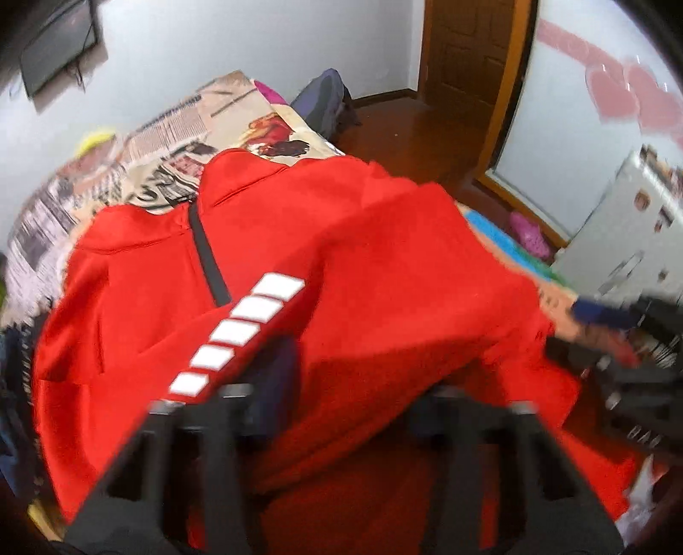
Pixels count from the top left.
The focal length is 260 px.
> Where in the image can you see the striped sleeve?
[239, 331]
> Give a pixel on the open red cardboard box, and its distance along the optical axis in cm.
open red cardboard box not visible
